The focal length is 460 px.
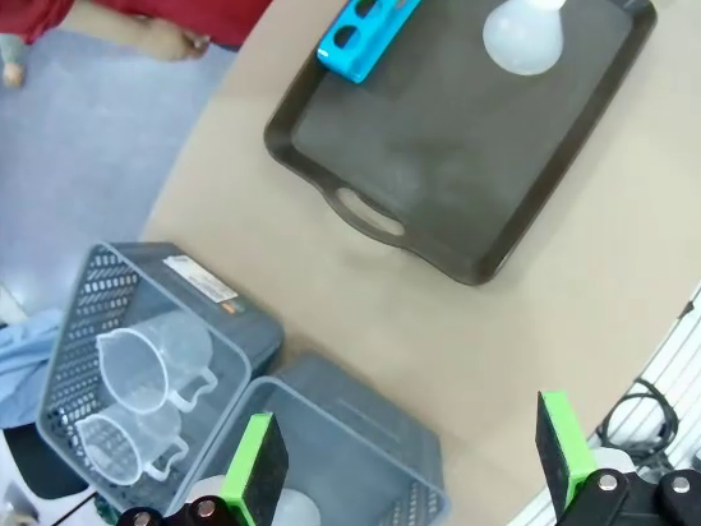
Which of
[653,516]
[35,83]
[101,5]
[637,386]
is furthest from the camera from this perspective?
[35,83]

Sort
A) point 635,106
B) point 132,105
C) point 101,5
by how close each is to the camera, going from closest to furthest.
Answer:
point 635,106 < point 101,5 < point 132,105

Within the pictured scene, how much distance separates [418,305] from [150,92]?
147.4 cm

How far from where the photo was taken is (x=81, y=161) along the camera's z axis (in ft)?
5.337

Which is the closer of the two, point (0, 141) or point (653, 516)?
point (653, 516)

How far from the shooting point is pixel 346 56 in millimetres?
422

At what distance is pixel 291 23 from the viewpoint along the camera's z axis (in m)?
0.486

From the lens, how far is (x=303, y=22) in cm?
48.3

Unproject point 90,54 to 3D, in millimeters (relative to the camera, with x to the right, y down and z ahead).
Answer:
(-1080, -873, 1578)

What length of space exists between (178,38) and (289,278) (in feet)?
1.352

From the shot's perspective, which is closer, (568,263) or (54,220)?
(568,263)

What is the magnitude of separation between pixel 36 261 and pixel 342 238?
1868mm

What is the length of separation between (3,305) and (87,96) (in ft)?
3.686

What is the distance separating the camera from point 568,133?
0.436 m

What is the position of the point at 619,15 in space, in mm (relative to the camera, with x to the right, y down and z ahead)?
(297, -282, 406)

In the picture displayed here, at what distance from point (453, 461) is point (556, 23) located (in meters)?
0.485

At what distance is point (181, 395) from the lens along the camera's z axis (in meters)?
0.465

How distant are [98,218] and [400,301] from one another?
5.087 feet

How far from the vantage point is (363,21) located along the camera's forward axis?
41.2cm

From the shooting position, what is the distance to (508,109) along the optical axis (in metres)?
0.448

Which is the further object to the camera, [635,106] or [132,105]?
[132,105]

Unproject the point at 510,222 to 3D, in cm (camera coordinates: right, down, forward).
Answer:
(16.5, -4.3, 46.2)

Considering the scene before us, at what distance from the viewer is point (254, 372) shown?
43.1 cm
